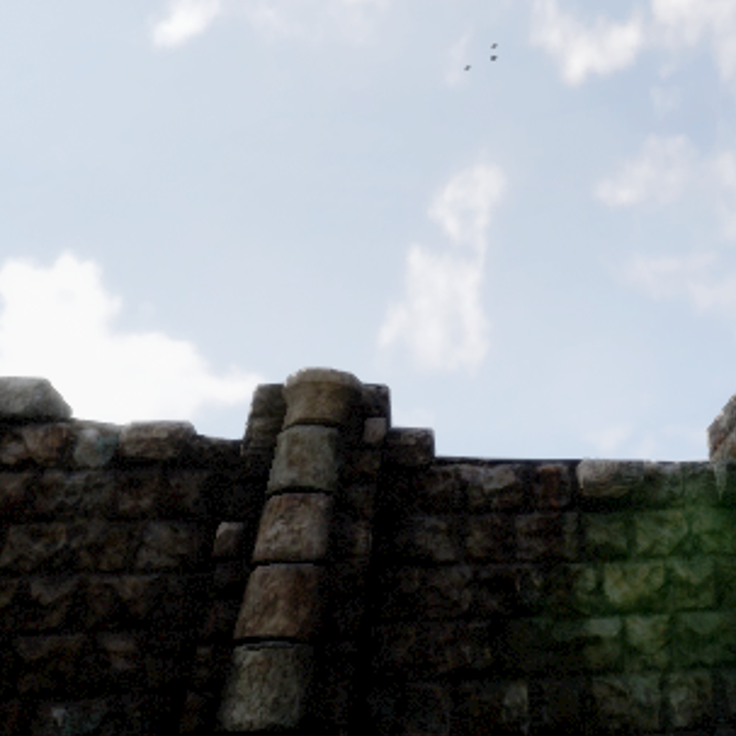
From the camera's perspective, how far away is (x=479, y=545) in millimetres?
7497

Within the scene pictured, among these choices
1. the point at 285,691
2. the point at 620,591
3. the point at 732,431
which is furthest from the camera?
the point at 732,431

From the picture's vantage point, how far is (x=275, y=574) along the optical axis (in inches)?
275

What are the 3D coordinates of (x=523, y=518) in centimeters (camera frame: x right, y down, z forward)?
(156, 143, 756)

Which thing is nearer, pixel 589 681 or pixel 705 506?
pixel 589 681

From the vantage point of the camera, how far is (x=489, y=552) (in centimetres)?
745

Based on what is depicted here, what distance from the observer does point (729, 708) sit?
21.8 ft

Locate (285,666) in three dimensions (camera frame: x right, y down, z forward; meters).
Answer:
(-0.53, 2.28, 6.66)

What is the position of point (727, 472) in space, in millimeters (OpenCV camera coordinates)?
(3624, 1060, 7395)

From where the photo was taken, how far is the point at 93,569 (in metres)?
7.77

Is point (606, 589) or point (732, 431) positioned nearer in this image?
point (606, 589)

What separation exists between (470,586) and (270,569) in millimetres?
1771

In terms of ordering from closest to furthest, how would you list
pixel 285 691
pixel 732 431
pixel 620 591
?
pixel 285 691 → pixel 620 591 → pixel 732 431

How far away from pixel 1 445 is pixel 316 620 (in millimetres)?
3600

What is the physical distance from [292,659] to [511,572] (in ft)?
6.65

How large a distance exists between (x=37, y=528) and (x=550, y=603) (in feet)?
15.3

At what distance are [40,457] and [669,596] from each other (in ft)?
19.8

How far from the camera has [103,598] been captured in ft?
25.1

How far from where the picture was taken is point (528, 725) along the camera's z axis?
680 centimetres

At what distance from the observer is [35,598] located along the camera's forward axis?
7.71 meters

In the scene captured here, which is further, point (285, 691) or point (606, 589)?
point (606, 589)

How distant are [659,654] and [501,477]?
213 centimetres

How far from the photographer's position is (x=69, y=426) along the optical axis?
8423 millimetres
